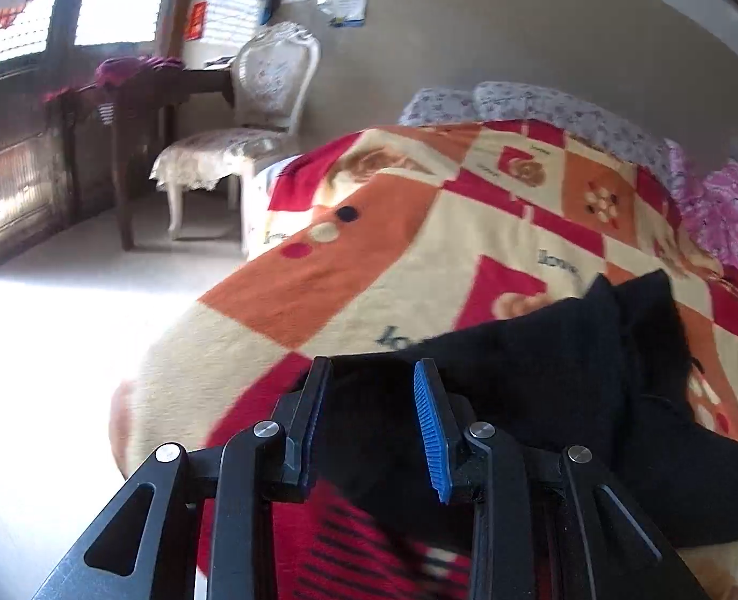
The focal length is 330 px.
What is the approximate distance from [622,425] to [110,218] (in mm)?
2171

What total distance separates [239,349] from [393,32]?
160.7cm

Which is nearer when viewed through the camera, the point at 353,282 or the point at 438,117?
the point at 353,282

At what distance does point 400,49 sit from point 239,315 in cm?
153.0

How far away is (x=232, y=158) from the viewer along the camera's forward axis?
1.031 metres

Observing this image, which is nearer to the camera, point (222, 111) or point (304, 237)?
point (304, 237)

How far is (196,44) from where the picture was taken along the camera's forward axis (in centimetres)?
149.4

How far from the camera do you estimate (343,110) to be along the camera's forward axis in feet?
4.706

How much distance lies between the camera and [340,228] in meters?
0.377

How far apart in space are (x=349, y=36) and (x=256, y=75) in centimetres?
49.6

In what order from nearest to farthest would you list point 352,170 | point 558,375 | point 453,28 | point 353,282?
point 558,375 < point 353,282 < point 352,170 < point 453,28

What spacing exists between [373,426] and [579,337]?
178mm

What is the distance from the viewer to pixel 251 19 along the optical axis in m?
1.318

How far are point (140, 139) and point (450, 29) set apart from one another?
2005mm

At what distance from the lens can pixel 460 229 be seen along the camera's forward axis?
40.2cm

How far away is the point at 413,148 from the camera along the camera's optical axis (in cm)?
68.2

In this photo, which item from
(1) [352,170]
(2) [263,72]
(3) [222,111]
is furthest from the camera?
(3) [222,111]

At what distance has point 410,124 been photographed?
105.1cm

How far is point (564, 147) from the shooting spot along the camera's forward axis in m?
0.806

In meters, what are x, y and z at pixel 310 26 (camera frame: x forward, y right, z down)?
(1.262, -0.309, -1.410)

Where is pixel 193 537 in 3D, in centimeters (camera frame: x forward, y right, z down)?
(5.4, -4.1, 5.5)

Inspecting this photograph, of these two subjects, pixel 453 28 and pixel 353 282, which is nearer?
pixel 353 282

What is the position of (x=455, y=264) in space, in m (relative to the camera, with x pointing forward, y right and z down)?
(0.357, 0.096, -0.039)
